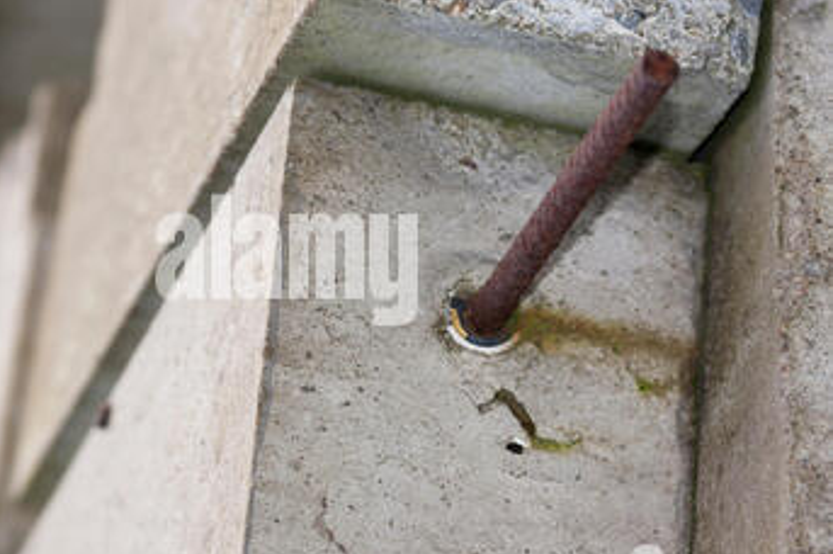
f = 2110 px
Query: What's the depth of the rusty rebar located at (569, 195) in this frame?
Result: 0.874 m.
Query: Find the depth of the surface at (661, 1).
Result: 0.941 m.
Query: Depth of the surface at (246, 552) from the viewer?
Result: 0.881 m.
